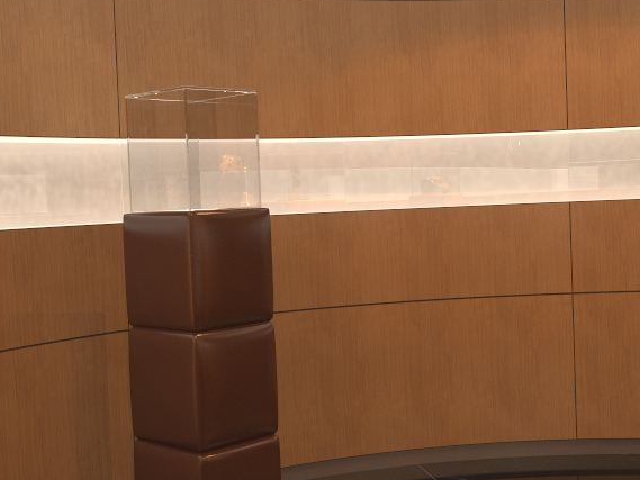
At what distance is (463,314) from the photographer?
5658mm

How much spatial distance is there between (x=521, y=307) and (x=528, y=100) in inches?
45.8

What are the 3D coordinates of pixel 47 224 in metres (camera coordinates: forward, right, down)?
(4.40, -1.22, -0.07)

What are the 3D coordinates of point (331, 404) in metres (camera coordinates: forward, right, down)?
(5.43, 0.06, 0.89)

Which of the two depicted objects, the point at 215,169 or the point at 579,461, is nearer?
the point at 215,169

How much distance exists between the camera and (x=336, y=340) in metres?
5.44

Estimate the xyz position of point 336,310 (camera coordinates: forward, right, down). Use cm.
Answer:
(543, 9, 38)

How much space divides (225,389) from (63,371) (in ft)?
2.89

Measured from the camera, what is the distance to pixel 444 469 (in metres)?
5.57

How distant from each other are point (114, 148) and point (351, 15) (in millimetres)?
1575

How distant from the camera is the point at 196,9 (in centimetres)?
499

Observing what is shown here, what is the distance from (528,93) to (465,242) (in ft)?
2.96

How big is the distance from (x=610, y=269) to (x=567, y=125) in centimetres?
84

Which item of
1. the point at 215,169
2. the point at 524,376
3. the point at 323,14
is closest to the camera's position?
the point at 215,169

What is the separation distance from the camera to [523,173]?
5.68 meters

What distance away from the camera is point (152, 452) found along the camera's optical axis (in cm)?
417

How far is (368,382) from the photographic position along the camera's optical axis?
552 cm

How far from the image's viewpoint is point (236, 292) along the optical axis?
409 cm

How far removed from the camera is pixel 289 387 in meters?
5.32

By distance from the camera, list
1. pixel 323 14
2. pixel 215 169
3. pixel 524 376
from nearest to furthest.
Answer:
pixel 215 169, pixel 323 14, pixel 524 376

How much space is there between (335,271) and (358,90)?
3.26 feet

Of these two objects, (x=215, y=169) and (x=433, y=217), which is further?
(x=433, y=217)
